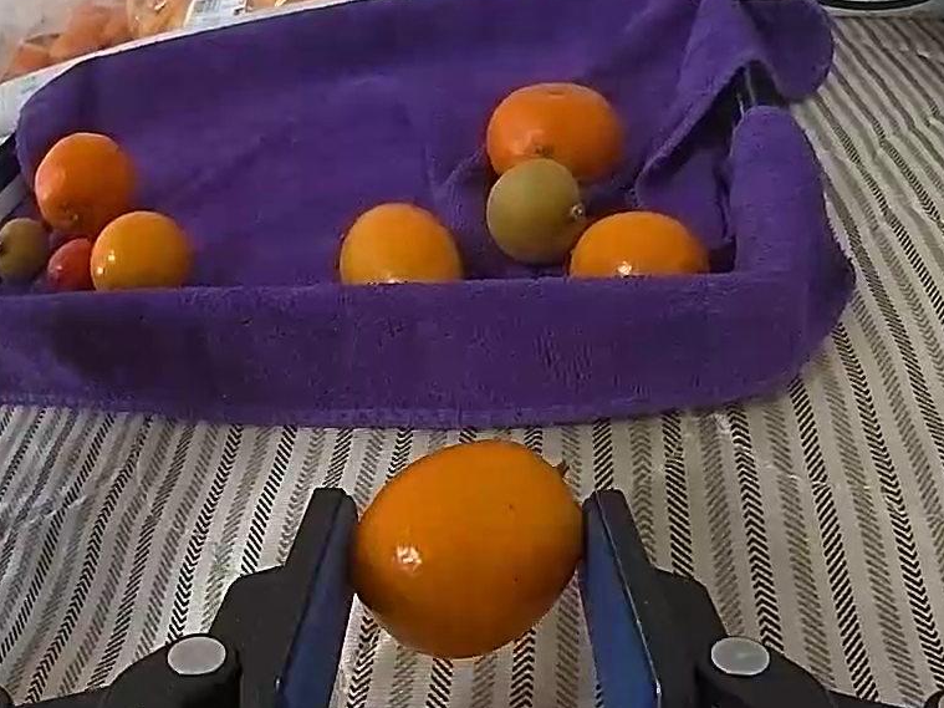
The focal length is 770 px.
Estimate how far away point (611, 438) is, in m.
0.171
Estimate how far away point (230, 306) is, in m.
0.178
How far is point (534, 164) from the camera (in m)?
0.202
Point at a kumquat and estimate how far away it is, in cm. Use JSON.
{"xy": [469, 546], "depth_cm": 10.6}
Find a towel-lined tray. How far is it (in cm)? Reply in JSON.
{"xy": [404, 354], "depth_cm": 17.4}
